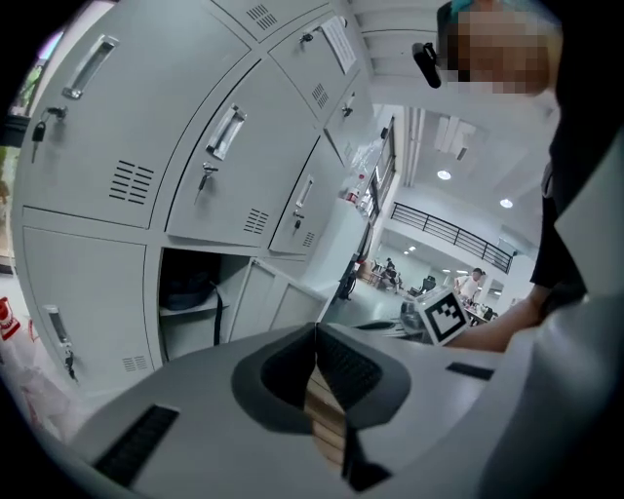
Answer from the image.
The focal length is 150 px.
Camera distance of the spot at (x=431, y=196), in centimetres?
439.8

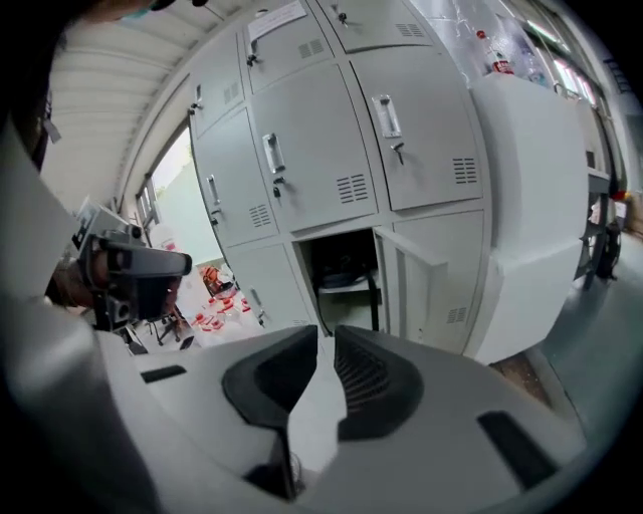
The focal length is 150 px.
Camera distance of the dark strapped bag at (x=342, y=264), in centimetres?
52.4

